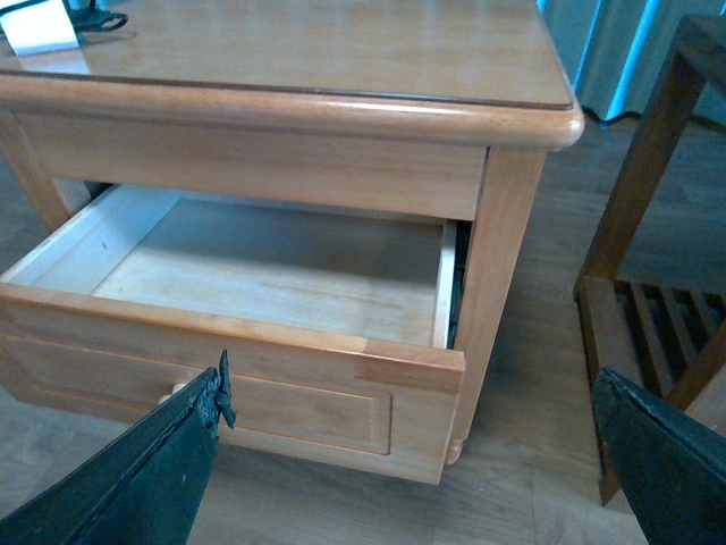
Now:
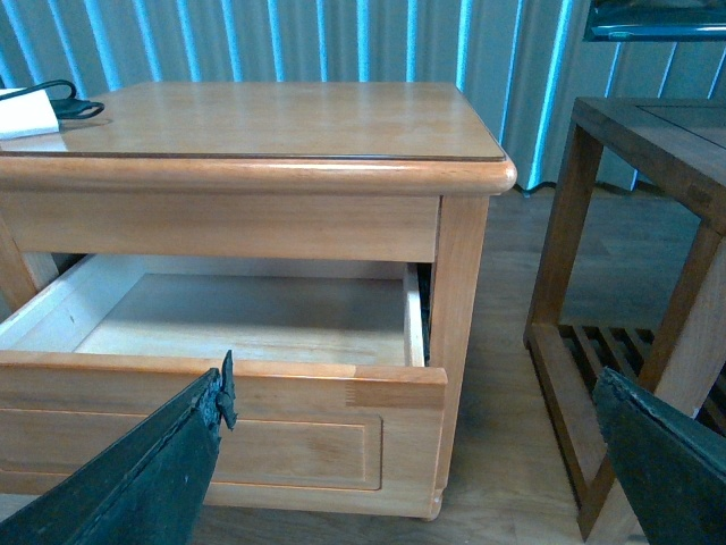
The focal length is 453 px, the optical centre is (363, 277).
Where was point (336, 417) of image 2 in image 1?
[344, 387]
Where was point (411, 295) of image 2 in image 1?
[445, 253]
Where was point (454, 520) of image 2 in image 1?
[471, 467]
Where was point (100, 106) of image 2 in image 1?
[122, 17]
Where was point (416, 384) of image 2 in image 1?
[430, 367]
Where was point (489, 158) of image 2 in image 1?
[551, 105]
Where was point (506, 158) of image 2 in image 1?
[574, 103]
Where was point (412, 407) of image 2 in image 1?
[424, 388]
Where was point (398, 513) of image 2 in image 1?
[406, 477]
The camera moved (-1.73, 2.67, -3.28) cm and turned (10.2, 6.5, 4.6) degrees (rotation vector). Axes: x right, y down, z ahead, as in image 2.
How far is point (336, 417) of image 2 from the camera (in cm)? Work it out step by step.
In image 1: (344, 387)
Lens distortion: small
Without the rotation = (344, 387) rotated by (-10.2, -6.5, -4.6) degrees = (302, 482)
Parallax in y = 482 - 417 = 65 px
Pixels from centre = 482 - 277 = 205 px
Depth = (focal length * move down - pixels from centre * move ahead) / parallax = (453 * 2.67 - 205 * (-3.28)) / 65 = (1209.51 - (-672.4)) / 65 = 1881.91 / 65 = 29.0 cm
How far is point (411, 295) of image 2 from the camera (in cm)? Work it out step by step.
In image 1: (445, 253)
Lens distortion: small
Without the rotation = (445, 253) rotated by (-10.2, -6.5, -4.6) degrees = (394, 329)
Parallax in y = 329 - 295 = 34 px
Pixels from centre = 329 - 277 = 52 px
Depth = (focal length * move down - pixels from centre * move ahead) / parallax = (453 * 2.67 - 52 * (-3.28)) / 34 = (1209.51 - (-170.56)) / 34 = 1380.07 / 34 = 40.6 cm
